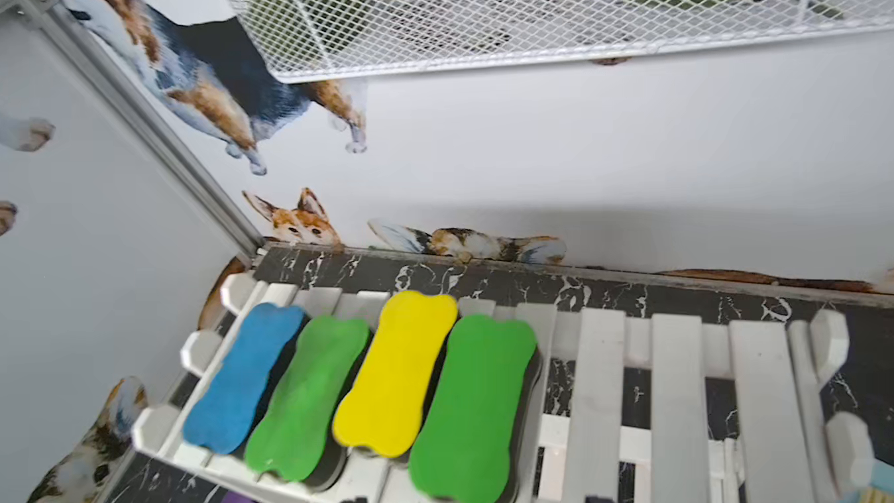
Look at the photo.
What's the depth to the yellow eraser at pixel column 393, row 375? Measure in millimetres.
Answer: 193 millimetres
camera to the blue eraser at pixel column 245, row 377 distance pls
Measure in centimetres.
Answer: 21.3 centimetres
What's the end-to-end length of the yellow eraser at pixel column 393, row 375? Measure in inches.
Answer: 2.7 inches
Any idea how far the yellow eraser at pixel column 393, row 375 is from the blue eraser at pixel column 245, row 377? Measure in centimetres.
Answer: 7.7 centimetres
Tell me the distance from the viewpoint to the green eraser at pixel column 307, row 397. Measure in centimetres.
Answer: 19.7 centimetres
